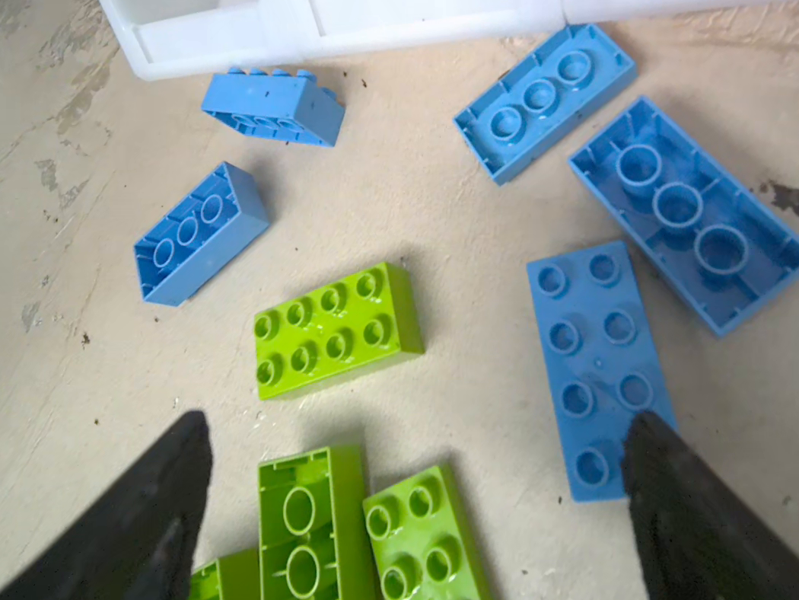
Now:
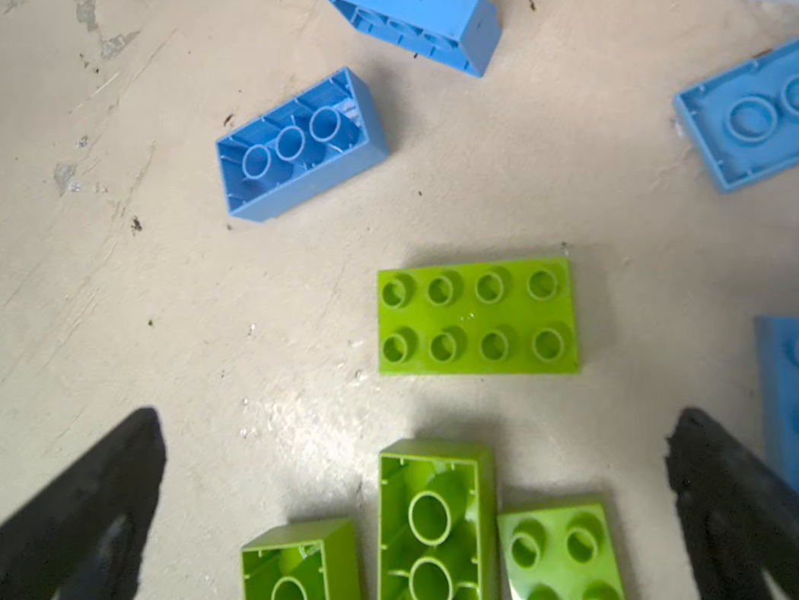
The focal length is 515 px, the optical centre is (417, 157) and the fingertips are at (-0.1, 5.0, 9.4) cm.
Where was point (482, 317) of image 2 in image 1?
[326, 326]
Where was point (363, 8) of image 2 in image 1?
[236, 115]
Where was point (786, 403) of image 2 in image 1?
[539, 326]
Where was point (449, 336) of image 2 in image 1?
[304, 349]
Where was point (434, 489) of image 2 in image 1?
[301, 483]
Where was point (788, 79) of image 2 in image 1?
[524, 88]
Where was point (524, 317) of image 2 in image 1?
[356, 316]
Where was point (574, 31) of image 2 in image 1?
[394, 94]
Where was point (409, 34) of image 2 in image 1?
[275, 126]
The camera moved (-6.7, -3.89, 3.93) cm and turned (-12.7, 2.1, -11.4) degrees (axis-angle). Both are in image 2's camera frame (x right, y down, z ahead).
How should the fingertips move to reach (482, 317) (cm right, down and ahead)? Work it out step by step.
In image 1: (326, 326)
Lens distortion: small
With the camera's turn undone = (326, 326) rotated by (12.7, -2.1, 11.4) degrees = (291, 186)
Parallax in x = 291 - 482 = -191 px
Pixels from centre = 291 - 417 = -126 px
Depth = (focal length * move right - pixels from centre * move ahead) / parallax = (515 * (-6.7) - (-126) * 3.93) / (-191) = (-3450.5 - (-495.18)) / (-191) = -2955.32 / (-191) = 15.5 cm
Right of the camera ~ 1.9 cm
Down from the camera ~ 4.5 cm
From the fingertips = (right, down, depth) - fingertips = (1.9, 4.5, 15.5) - (-0.1, 5.0, 9.4) = (2.0, -0.5, 6.1) cm
Between the fingers? no
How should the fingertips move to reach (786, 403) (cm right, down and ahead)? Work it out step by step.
In image 1: (539, 326)
Lens distortion: small
With the camera's turn undone = (539, 326) rotated by (12.7, -2.1, 11.4) degrees = (491, 224)
Parallax in x = 491 - 786 = -295 px
Pixels from centre = 491 - 417 = 74 px
Depth = (focal length * move right - pixels from centre * move ahead) / parallax = (515 * (-6.7) - 74 * 3.93) / (-295) = (-3450.5 - 290.82) / (-295) = -3741.32 / (-295) = 12.7 cm
Right of the camera ~ 9.1 cm
Down from the camera ~ 5.7 cm
From the fingertips = (right, down, depth) - fingertips = (9.1, 5.7, 12.7) - (-0.1, 5.0, 9.4) = (9.2, 0.7, 3.3) cm
Between the fingers? no
